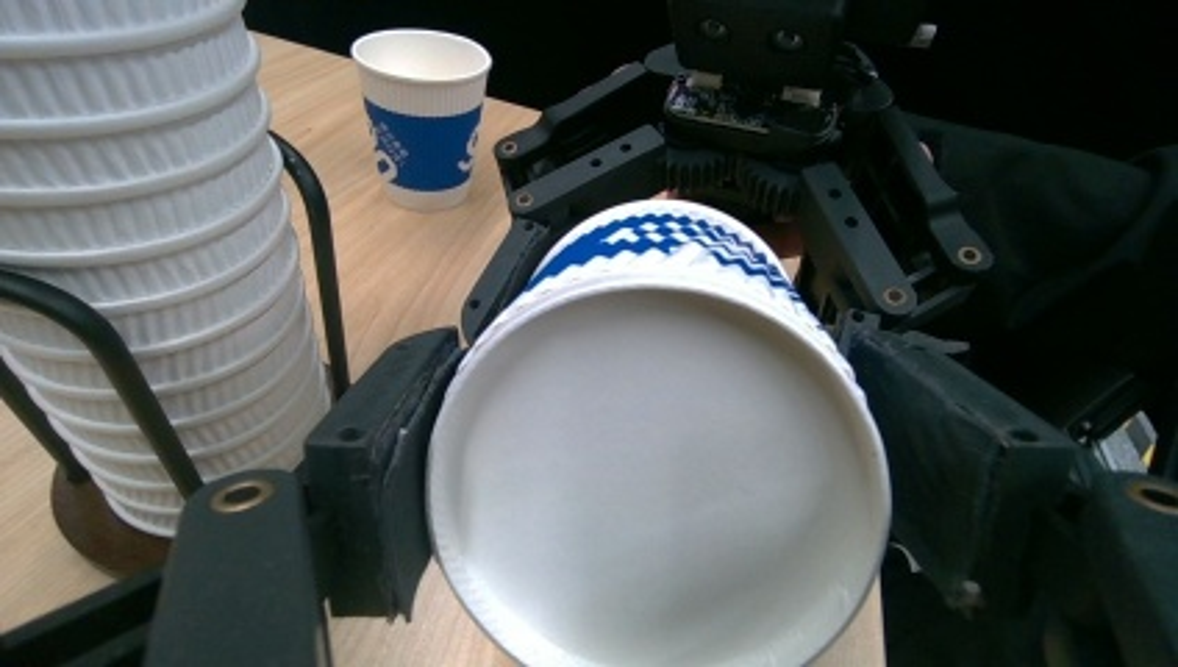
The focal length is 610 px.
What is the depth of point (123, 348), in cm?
14.1
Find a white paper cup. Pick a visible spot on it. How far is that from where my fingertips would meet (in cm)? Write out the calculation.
Where the fingertips would meet: at (641, 373), depth ≈ 11.4 cm
White paper cup: at (659, 507), depth ≈ 7.9 cm
Ahead = object depth − fingertip depth = 7.9 − 11.4 = -3.5 cm
Right of the fingertips ≈ 0.0 cm
Down from the fingertips ≈ 1.5 cm
Total distance = √(ahead² + right² + down²) = √((-3.5)² + 0.0² + 1.5²) = 3.8 cm
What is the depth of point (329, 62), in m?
0.541
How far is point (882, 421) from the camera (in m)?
0.088
